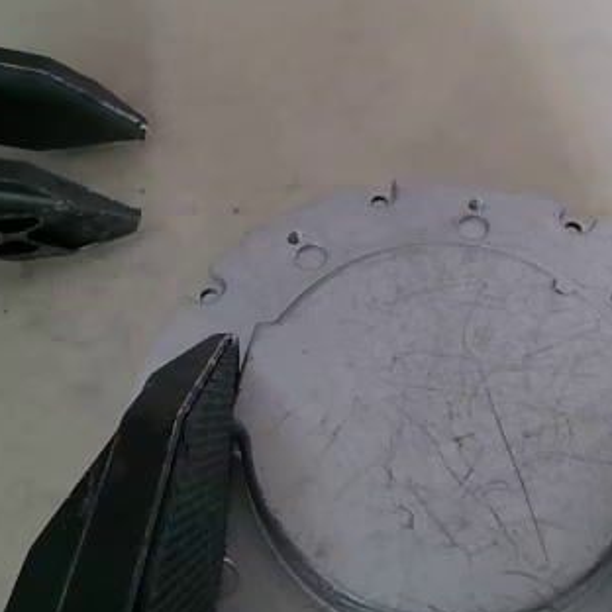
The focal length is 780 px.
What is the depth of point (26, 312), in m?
0.18
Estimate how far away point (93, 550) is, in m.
0.07
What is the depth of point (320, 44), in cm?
23.4
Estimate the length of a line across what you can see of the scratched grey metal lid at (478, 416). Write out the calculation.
Actual span ≈ 6.7 cm
Endpoints: (289, 218), (611, 556)
Span in pixels = sqrt((611 - 289)^2 + (556 - 218)^2) = 467 px
